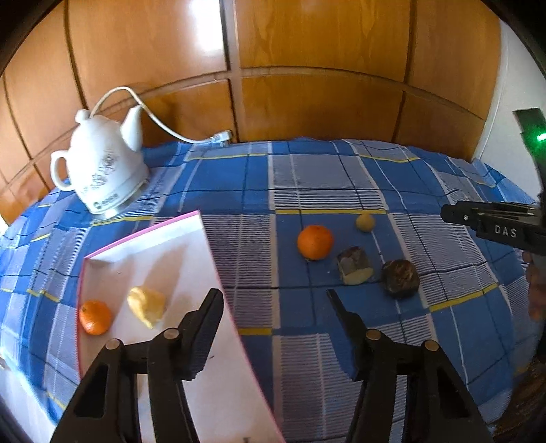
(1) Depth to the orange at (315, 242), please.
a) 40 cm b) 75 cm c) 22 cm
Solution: c)
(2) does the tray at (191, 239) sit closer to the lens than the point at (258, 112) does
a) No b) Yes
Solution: b)
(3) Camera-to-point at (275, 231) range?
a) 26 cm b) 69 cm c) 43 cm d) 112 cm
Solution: a)
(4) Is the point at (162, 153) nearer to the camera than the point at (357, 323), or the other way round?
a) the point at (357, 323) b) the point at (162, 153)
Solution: a)
